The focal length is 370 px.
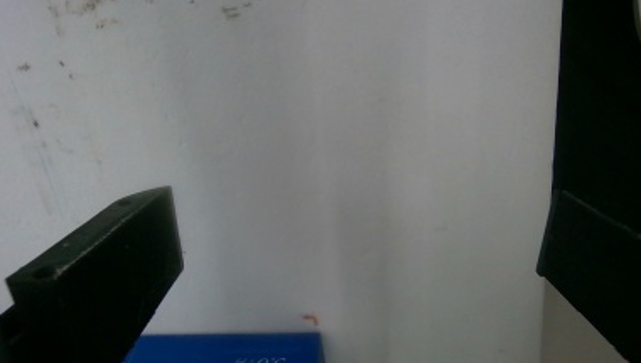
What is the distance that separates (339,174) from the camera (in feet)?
0.690

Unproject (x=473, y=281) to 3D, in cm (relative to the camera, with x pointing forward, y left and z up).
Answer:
(22.2, -9.3, -6.1)

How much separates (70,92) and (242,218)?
4.81 inches

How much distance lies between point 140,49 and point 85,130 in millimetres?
61

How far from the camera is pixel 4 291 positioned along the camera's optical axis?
257 millimetres

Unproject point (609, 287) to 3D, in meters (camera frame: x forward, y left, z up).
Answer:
(0.071, -0.057, -0.021)

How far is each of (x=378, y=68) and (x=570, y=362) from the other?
22.3 cm

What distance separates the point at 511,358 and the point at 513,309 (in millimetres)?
38

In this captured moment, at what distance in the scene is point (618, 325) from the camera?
70mm

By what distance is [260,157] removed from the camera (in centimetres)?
21.2

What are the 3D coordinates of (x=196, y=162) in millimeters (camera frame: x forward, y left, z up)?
(216, 73, 11)

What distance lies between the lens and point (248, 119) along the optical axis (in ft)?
0.676

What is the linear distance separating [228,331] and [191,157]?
0.122 meters

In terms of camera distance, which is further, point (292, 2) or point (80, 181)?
point (80, 181)

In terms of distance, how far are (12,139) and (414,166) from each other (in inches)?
9.49

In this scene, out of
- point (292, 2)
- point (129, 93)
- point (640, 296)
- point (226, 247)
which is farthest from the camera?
point (226, 247)

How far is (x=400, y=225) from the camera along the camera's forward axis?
21.6 cm

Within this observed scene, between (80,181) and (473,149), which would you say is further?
(80,181)

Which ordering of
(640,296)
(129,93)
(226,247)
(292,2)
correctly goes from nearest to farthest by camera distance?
1. (640,296)
2. (292,2)
3. (129,93)
4. (226,247)

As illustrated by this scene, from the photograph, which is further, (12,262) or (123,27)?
(12,262)

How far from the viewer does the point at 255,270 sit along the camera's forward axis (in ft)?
0.765

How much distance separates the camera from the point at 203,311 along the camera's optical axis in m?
0.246

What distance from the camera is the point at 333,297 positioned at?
0.767 feet
